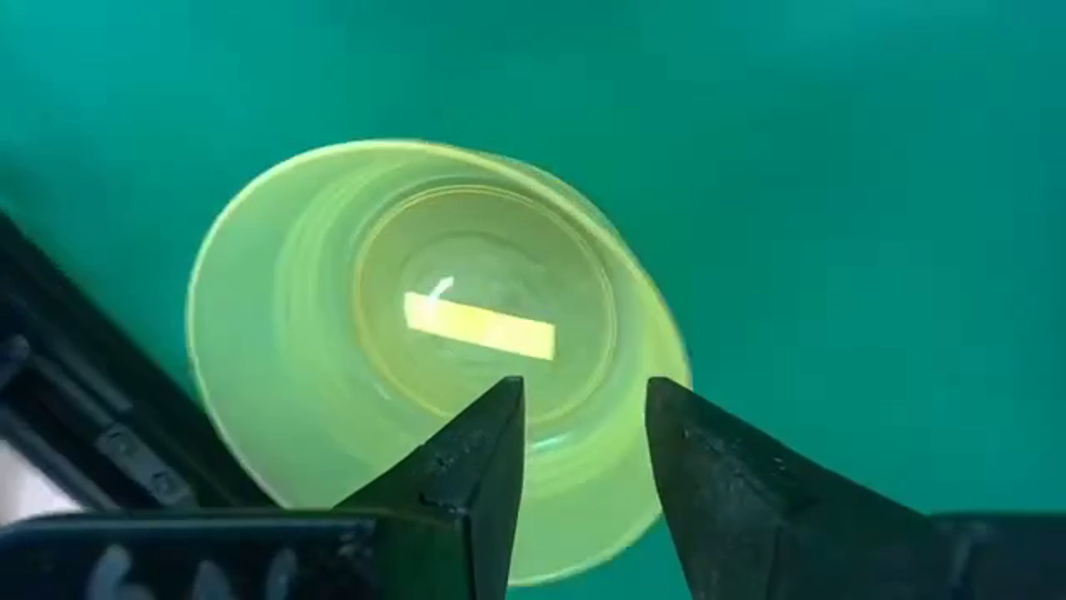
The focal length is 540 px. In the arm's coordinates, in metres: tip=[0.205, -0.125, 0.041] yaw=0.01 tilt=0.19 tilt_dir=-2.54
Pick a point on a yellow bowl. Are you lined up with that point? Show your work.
Yellow bowl: at (412, 272)
Spot straight below the gripper: (601, 298)
Error right in the picture ≈ -0.055 m
Error up in the picture ≈ 0.006 m
Picture right, in the arm's axes = (cos(yaw), sin(yaw)) = (cos(0.01), sin(0.01)) = (1.000, 0.010)
Picture up, in the arm's axes = (-sin(yaw), cos(yaw)) = (-0.010, 1.000)
Move = error right × picture right + error up × picture up = -0.055 × (1.000, 0.010) + 0.006 × (-0.010, 1.000) = (-0.055, 0.005) m
New position = tip + move = (0.205, -0.125) + (-0.055, 0.005) = (0.150, -0.120) m
Distance to move = √((-0.055)² + 0.005²) = 0.055 m
Lined up (within 0.02 m)? 0.055 ≥ 0.02, so no
